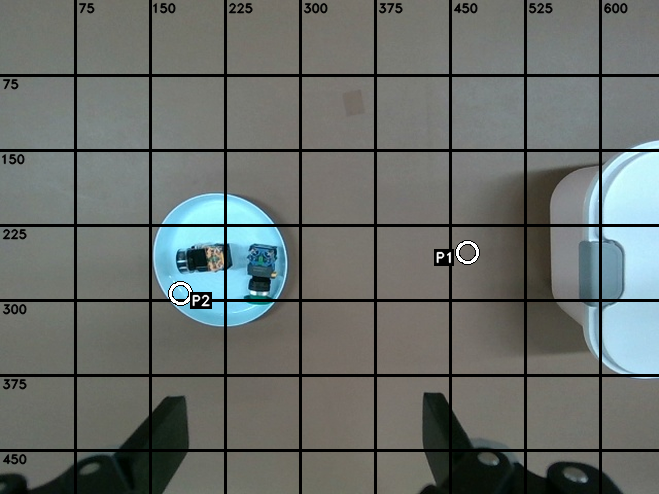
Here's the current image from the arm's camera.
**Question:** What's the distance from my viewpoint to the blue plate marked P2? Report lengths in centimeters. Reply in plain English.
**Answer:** Close to 56.2 centimeters.

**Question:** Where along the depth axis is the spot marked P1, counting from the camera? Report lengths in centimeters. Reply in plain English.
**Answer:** Around 53.8 centimeters.

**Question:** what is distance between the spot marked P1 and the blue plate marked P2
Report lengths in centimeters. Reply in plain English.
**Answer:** approx 40.2 centimeters

